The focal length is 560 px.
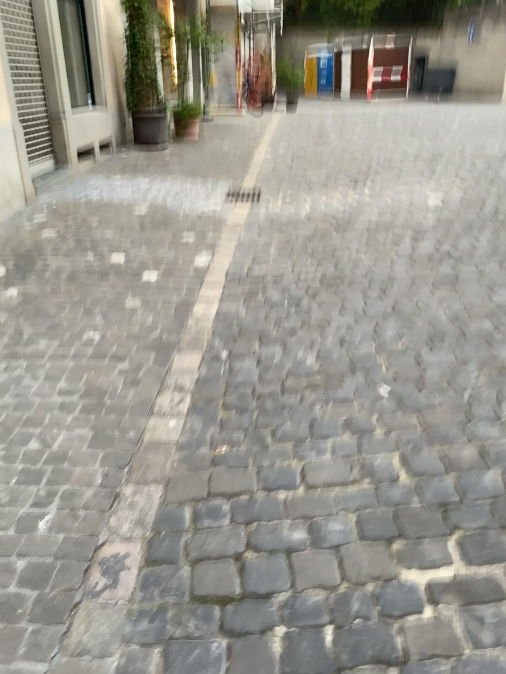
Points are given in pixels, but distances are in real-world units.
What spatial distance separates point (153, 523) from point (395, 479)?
85 cm

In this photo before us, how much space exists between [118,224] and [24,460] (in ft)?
9.86

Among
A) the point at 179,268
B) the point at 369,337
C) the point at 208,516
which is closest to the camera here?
the point at 208,516

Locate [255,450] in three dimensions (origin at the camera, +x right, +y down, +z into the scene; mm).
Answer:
(6, 447, 2180)

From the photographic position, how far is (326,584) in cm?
162

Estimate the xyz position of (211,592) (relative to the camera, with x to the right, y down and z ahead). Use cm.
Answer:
(-13, 75, 164)

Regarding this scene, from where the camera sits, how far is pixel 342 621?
1.52m

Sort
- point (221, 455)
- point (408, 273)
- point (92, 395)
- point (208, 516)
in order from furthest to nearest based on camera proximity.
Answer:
point (408, 273), point (92, 395), point (221, 455), point (208, 516)

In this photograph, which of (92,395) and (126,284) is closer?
(92,395)

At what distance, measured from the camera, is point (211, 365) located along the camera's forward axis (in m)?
2.76

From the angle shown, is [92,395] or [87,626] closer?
[87,626]

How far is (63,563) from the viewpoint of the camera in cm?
173

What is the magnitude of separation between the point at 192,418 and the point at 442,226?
292 cm

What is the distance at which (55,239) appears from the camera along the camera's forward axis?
4426 millimetres

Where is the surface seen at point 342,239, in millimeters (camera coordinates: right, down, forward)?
(674, -727, 4285)

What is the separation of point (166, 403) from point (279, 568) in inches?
40.1

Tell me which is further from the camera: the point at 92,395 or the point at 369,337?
the point at 369,337

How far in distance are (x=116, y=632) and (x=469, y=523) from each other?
3.61 feet

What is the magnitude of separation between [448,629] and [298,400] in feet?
3.72

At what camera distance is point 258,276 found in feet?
12.2

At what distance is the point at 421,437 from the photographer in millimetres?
2158

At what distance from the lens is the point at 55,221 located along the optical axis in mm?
4848

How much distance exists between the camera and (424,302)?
3.19m
